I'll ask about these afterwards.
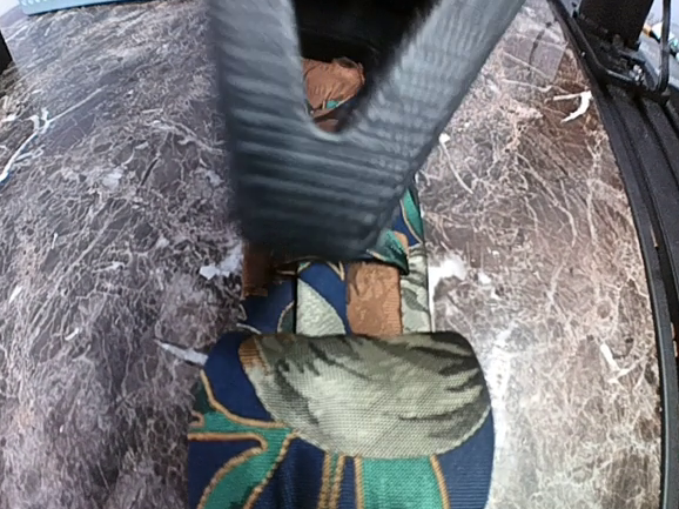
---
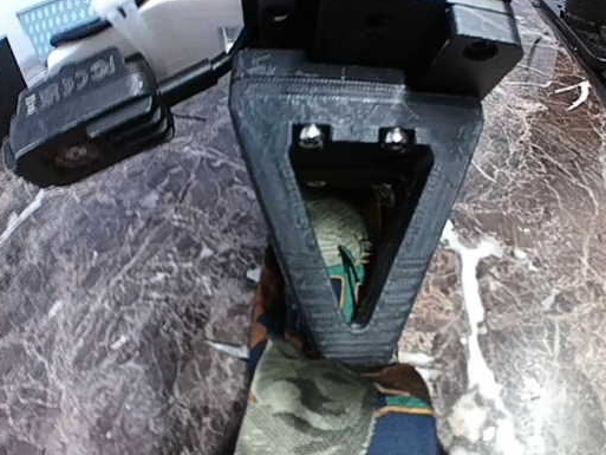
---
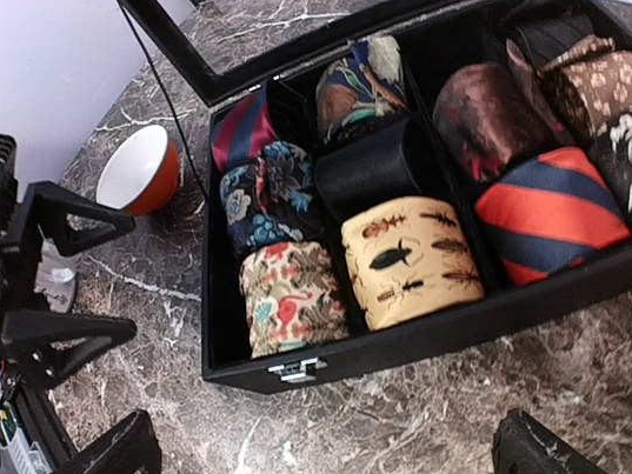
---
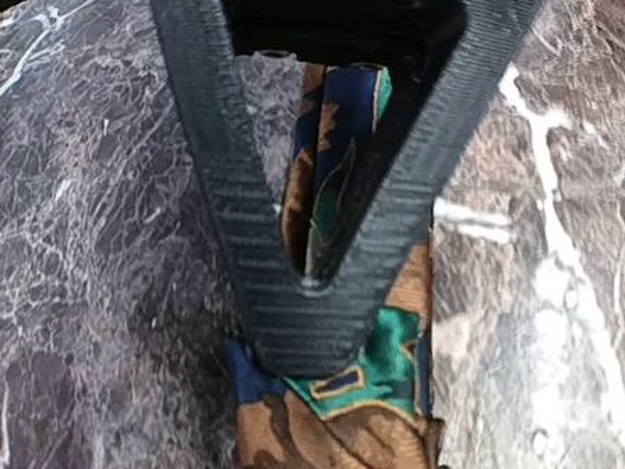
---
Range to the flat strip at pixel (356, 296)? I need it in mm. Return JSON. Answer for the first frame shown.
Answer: {"answer_mm": 121}
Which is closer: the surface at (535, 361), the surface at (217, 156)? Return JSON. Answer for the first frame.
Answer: {"answer": "surface at (535, 361)"}
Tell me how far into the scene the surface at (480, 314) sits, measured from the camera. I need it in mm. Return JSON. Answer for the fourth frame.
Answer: {"answer_mm": 118}
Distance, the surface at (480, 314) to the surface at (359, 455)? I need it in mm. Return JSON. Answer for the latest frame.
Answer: {"answer_mm": 64}
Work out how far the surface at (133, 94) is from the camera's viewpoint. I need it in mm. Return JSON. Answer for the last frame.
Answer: {"answer_mm": 173}
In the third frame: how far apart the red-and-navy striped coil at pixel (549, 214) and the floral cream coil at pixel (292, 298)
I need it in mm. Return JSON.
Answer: {"answer_mm": 151}
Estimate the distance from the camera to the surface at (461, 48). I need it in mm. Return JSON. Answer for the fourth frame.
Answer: {"answer_mm": 64}
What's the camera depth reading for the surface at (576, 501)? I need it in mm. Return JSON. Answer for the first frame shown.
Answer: {"answer_mm": 94}
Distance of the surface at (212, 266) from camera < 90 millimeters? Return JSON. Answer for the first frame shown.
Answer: {"answer": false}
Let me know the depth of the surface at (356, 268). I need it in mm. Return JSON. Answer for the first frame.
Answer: {"answer_mm": 126}
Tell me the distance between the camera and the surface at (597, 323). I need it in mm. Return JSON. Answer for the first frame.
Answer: {"answer_mm": 129}
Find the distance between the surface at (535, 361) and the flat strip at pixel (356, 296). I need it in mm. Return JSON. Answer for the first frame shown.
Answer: {"answer_mm": 65}
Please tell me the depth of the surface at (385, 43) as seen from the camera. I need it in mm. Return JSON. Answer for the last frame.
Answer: {"answer_mm": 80}
